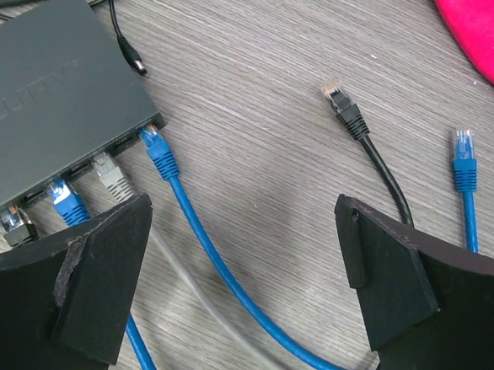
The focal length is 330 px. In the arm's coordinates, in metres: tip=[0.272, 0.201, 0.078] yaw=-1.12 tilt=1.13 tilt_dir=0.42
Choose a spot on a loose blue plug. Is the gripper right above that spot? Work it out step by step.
Loose blue plug: pixel (461, 153)
Where the gripper would land: (239, 220)
Offset right in the image ≈ 0.149 m
Offset up in the image ≈ 0.046 m
Image right, in the arm's axes = (cos(yaw), sin(yaw)) = (cos(-1.12), sin(-1.12)) = (0.436, -0.900)
Image up, in the arm's axes = (-sin(yaw), cos(yaw)) = (0.900, 0.436)
Move = offset right · image right + offset up · image up = 0.149 · (0.436, -0.900) + 0.046 · (0.900, 0.436) = (0.106, -0.114) m
Goal = tip + move = (0.272, 0.201) + (0.106, -0.114) = (0.378, 0.087) m
Length of the move = √(0.106² + (-0.114)²) = 0.156 m
Lined up (within 0.02 m)? 0.156 ≥ 0.02, so no
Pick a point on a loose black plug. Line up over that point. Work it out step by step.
Loose black plug: pixel (341, 103)
Where the gripper would land: (239, 220)
Offset right in the image ≈ 0.064 m
Offset up in the image ≈ 0.073 m
Image right, in the arm's axes = (cos(yaw), sin(yaw)) = (cos(-1.12), sin(-1.12)) = (0.436, -0.900)
Image up, in the arm's axes = (-sin(yaw), cos(yaw)) = (0.900, 0.436)
Move = offset right · image right + offset up · image up = 0.064 · (0.436, -0.900) + 0.073 · (0.900, 0.436) = (0.094, -0.026) m
Goal = tip + move = (0.272, 0.201) + (0.094, -0.026) = (0.366, 0.175) m
Length of the move = √(0.094² + (-0.026)²) = 0.098 m
Already lined up (within 0.02 m)? 0.098 ≥ 0.02, so no
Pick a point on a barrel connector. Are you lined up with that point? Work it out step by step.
Barrel connector: pixel (136, 60)
Where the gripper would land: (239, 220)
Offset right in the image ≈ -0.070 m
Offset up in the image ≈ 0.103 m
Image right, in the arm's axes = (cos(yaw), sin(yaw)) = (cos(-1.12), sin(-1.12)) = (0.436, -0.900)
Image up, in the arm's axes = (-sin(yaw), cos(yaw)) = (0.900, 0.436)
Move = offset right · image right + offset up · image up = -0.070 · (0.436, -0.900) + 0.103 · (0.900, 0.436) = (0.062, 0.108) m
Goal = tip + move = (0.272, 0.201) + (0.062, 0.108) = (0.334, 0.309) m
Length of the move = √(0.062² + 0.108²) = 0.125 m
Lined up (within 0.02 m)? 0.125 ≥ 0.02, so no
